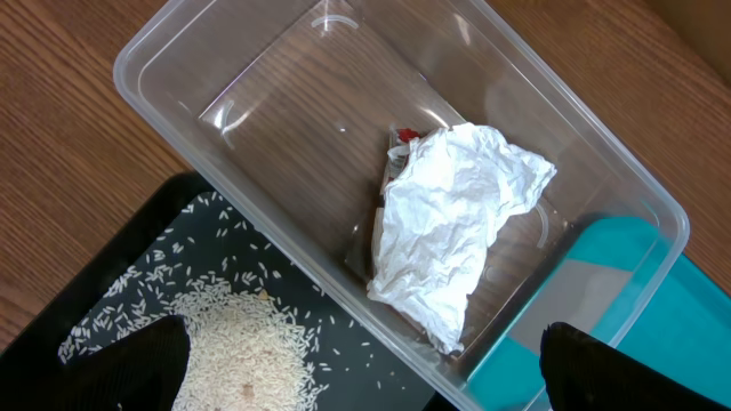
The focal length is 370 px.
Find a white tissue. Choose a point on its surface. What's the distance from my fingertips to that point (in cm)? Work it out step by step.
Where the fingertips would meet: at (362, 337), depth ≈ 9.5 cm
White tissue: at (473, 180), depth ≈ 27.6 cm
Forward = object depth - fingertip depth = 27.6 - 9.5 = 18.1 cm
Right of the fingertips ≈ 8.1 cm
Down from the fingertips ≈ -5.3 cm
Distance = √(forward² + right² + down²) = √(18.1² + 8.1² + (-5.3)²) = 20.5 cm
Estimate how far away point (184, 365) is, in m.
0.096
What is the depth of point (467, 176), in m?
0.278
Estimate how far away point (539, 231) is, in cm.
32.5
